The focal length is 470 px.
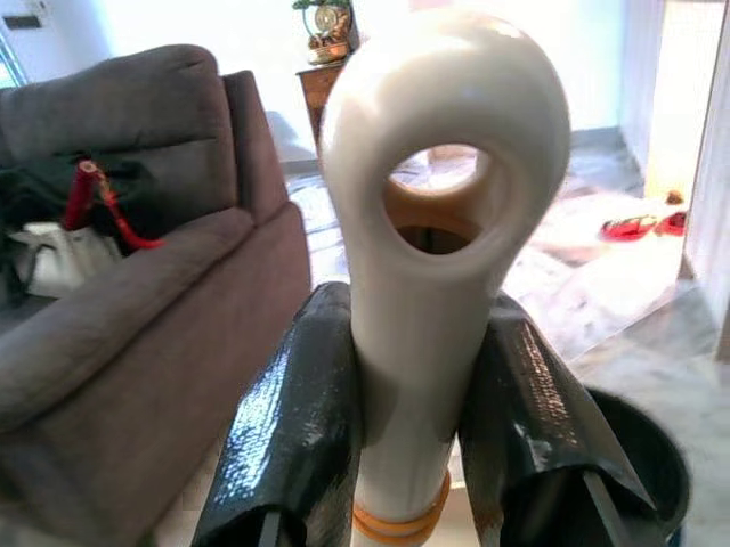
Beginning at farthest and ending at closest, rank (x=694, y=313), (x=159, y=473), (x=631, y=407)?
(x=694, y=313), (x=159, y=473), (x=631, y=407)

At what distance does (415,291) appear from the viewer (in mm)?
60

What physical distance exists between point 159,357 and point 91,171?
348mm

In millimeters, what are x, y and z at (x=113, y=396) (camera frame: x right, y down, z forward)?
(-441, 213, 798)

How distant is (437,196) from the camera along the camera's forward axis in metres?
0.07

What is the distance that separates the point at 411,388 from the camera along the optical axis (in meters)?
0.07

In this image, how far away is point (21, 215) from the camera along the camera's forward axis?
1.00 meters

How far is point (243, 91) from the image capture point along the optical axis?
112.0 cm

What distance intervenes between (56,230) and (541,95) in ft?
3.60

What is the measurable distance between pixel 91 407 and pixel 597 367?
1073 mm

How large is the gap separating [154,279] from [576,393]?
2.915ft

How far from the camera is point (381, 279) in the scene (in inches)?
2.41

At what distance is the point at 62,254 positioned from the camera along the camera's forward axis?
37.51 inches

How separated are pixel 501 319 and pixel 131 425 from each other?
0.90 metres

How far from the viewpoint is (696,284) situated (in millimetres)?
1316

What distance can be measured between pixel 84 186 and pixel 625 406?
98.3 cm

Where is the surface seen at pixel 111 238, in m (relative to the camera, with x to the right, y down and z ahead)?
(-0.553, -0.072, 0.991)

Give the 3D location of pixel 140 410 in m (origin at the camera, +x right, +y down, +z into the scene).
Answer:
(-0.407, 0.247, 0.825)

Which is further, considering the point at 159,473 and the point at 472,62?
the point at 159,473

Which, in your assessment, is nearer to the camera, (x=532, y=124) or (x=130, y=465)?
(x=532, y=124)

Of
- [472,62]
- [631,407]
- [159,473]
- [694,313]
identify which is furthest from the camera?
[694,313]

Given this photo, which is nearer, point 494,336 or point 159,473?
point 494,336

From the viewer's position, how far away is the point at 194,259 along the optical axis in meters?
0.92
